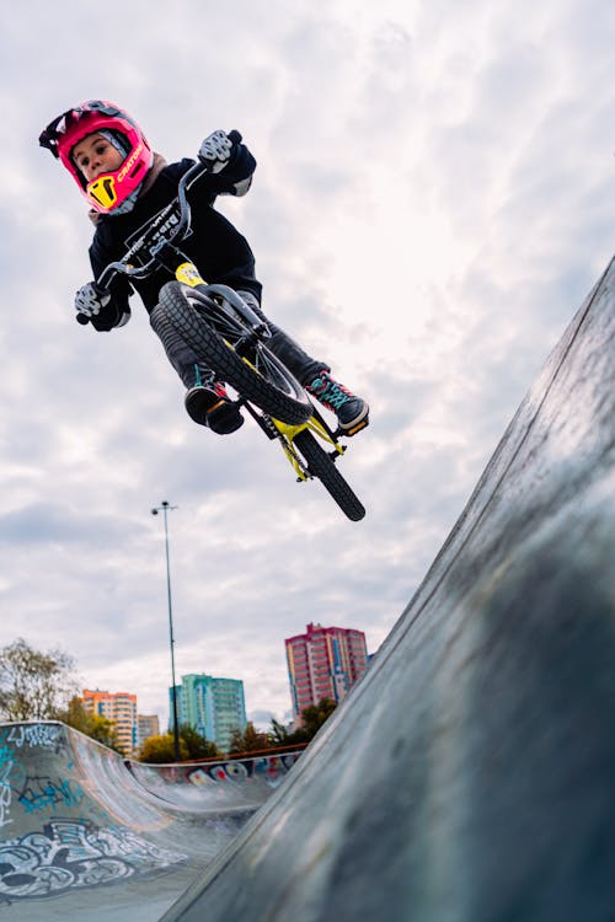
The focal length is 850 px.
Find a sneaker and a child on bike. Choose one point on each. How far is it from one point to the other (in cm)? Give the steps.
Sneaker: at (341, 403), depth ≈ 214.1 cm
Child on bike: at (207, 245), depth ≈ 220.6 cm
Gap across the image ≈ 54.1 cm
Depth gap = 220.6 − 214.1 = 6.5 cm
Total distance = √(gap across the image² + depth gap²) = √(54.1² + 6.5²) = 54.5 cm
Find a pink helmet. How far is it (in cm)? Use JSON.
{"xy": [92, 123], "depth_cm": 201.5}
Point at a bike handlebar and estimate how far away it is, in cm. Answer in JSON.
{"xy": [158, 223], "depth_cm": 205.8}
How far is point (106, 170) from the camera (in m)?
2.046
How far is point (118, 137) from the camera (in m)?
2.057
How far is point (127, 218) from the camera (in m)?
2.154
